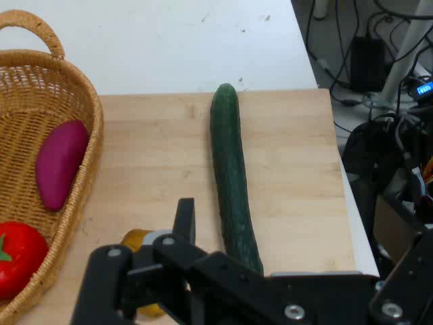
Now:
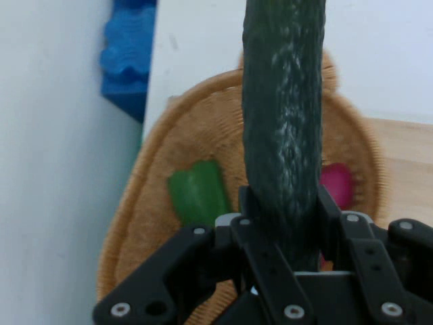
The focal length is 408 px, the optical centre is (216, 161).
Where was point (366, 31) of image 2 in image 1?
[105, 39]
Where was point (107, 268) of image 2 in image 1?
out of view
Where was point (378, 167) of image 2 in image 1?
[93, 105]
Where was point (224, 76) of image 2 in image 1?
out of view
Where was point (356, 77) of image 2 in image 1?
[97, 68]
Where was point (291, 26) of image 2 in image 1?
out of view
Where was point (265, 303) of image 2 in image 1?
on the gripper
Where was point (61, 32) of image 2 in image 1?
out of view
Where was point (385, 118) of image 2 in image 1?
[119, 92]
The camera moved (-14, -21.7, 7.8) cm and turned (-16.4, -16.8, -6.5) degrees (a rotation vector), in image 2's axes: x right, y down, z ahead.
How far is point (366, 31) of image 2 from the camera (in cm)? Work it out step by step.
Match in image 1: (105, 39)
Lens distortion: small
Corrected for the turn = (105, 39) rotated by (16.4, 16.8, 6.5) degrees = (244, -105)
Shift in y = -105 - 31 = -136 px
Pixels from centre = -105 - 161 = -266 px
Depth = (focal length * move down - pixels from centre * move ahead) / shift = (408 * (-21.7) - (-266) * 7.8) / (-136) = (-8853.6 - (-2074.8)) / (-136) = -6778.8 / (-136) = 49.8 cm
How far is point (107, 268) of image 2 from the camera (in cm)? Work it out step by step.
Match in image 1: out of view, so can't triangulate
Depth by eye ≈ 46.6 cm
